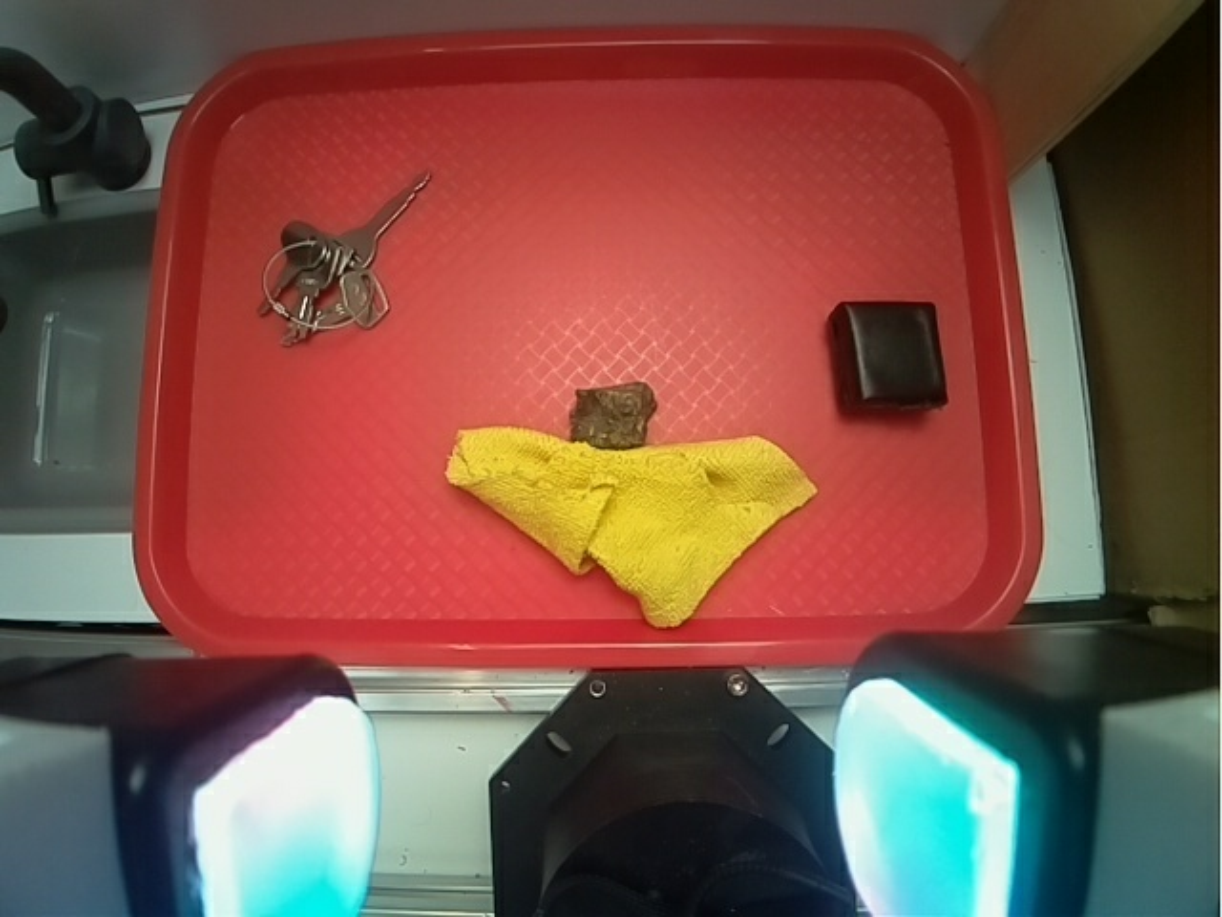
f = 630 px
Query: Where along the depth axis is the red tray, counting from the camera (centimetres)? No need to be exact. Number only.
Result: 31
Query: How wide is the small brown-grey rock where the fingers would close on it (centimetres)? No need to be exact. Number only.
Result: 4
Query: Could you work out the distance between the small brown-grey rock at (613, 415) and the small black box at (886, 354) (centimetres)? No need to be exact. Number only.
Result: 13
